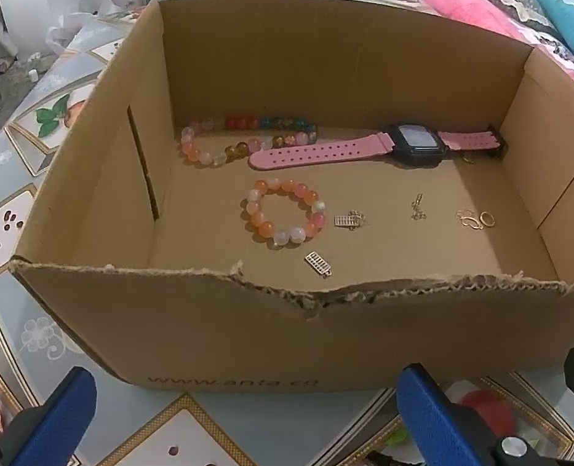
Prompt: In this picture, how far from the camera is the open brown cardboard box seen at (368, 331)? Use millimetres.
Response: 104 mm from the camera.

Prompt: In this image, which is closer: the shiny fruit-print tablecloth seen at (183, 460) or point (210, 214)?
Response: The shiny fruit-print tablecloth seen at (183, 460).

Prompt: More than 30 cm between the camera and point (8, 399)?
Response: nope

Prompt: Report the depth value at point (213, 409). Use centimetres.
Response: It's 16.2 cm away.

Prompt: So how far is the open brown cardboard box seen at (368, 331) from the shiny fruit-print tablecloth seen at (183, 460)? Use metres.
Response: Roughly 0.113 m.

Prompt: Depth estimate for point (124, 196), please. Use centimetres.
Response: Roughly 16.2 cm from the viewpoint.

